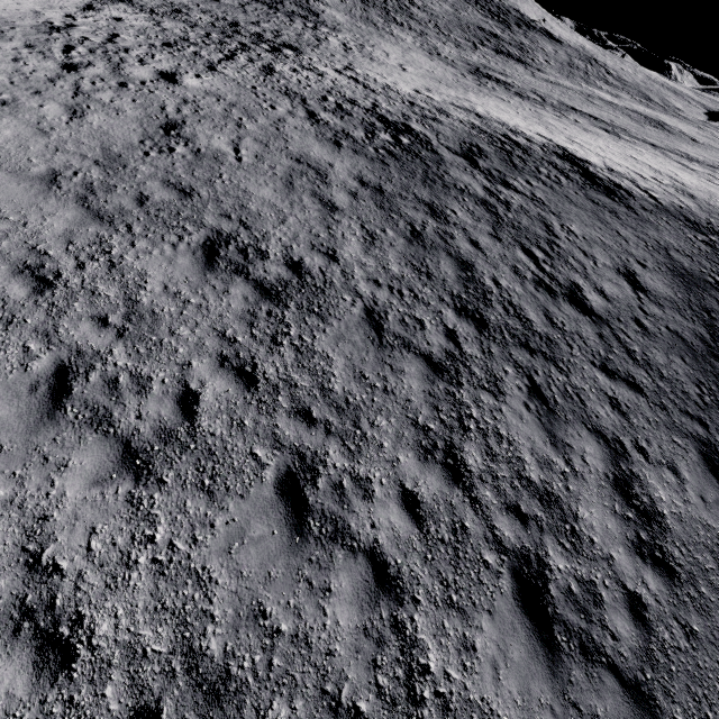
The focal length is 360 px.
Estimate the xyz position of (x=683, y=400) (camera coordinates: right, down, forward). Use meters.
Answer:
(8.11, 1.03, 8.99)

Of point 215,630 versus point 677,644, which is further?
point 677,644

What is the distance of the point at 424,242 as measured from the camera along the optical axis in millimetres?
10578

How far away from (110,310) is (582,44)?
8691 centimetres

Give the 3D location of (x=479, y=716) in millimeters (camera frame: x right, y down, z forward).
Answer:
(1570, 4682, 4719)

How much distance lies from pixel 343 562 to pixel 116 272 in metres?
6.94

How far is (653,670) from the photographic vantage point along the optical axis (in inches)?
217

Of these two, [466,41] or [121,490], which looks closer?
[121,490]

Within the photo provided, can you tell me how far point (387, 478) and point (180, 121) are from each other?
12.7m

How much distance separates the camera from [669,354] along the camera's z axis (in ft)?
32.5

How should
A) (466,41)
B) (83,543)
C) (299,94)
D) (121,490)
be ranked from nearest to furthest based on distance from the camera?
(83,543) < (121,490) < (299,94) < (466,41)

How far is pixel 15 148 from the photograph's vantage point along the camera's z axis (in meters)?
8.75

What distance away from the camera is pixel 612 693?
17.1 ft

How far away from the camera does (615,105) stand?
4019 centimetres

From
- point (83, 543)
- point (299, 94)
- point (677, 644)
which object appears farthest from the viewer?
point (299, 94)

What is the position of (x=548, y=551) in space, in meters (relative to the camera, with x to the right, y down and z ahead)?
(3.25, 3.28, 6.16)

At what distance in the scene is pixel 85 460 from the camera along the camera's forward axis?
5.23m

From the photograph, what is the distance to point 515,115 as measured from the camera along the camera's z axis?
24344 millimetres

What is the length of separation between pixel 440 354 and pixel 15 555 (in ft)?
24.9

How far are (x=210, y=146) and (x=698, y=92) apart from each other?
10933 centimetres

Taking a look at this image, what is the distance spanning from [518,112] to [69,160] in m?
27.6

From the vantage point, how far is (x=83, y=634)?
422 cm
